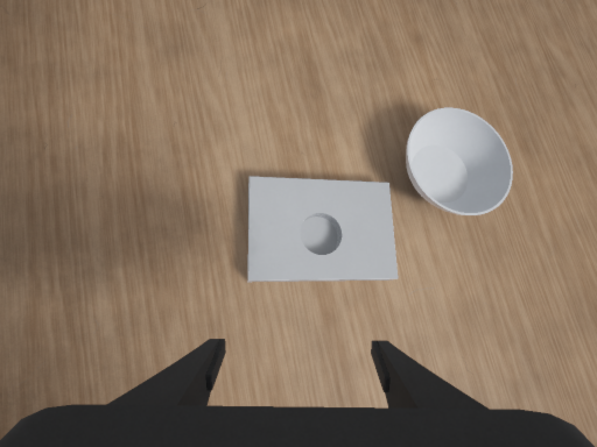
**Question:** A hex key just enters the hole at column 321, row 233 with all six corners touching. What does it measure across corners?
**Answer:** 2.9 cm

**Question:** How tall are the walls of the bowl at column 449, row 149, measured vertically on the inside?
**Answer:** 2.6 cm

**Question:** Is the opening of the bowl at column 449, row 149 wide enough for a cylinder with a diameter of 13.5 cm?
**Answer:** no

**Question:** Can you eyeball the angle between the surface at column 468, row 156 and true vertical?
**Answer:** 41 degrees

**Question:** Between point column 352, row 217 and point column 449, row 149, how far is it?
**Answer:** 10.8 cm

